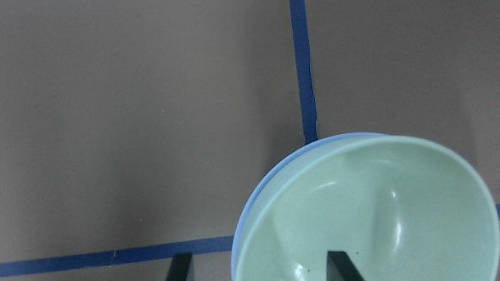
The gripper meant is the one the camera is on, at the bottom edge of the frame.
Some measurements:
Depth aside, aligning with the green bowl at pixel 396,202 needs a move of 9 cm right and 1 cm up.
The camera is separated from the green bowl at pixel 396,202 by 23 cm.
